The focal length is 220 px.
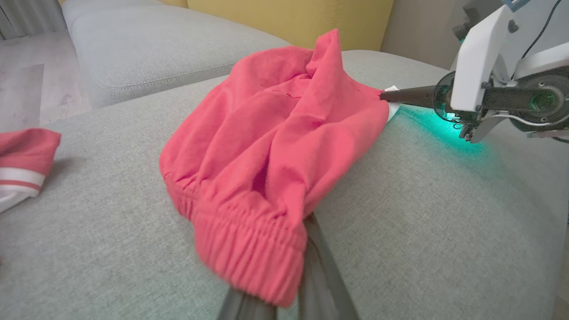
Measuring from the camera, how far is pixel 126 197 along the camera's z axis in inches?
6.43

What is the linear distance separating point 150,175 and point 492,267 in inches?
10.40

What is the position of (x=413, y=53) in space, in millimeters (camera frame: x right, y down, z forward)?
(447, -370, 775)

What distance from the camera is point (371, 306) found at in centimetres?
11.9

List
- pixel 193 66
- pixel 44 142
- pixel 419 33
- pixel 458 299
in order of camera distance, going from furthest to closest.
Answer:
pixel 419 33 → pixel 193 66 → pixel 44 142 → pixel 458 299

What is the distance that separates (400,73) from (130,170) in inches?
17.46

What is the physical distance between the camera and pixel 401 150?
0.225 m

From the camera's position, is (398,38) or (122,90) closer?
(122,90)

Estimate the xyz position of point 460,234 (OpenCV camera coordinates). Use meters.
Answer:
(0.131, 0.056, 0.158)

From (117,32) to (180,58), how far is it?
0.327 metres

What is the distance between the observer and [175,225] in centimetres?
14.7

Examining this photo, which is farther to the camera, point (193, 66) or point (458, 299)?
point (193, 66)

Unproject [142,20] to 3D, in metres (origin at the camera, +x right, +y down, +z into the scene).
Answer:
(-0.490, -0.483, 0.773)

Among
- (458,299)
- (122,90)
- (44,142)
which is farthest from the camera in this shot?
(122,90)

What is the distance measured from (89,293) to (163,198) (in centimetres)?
6.9

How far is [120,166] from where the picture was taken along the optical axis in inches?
7.44

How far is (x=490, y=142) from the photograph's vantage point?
256 millimetres

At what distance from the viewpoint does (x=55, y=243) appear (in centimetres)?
13.3

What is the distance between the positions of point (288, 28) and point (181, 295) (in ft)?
2.672

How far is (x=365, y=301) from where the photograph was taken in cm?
12.0

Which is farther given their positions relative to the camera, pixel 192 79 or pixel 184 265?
pixel 192 79

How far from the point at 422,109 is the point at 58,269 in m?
0.386

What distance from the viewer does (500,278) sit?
13.8 centimetres
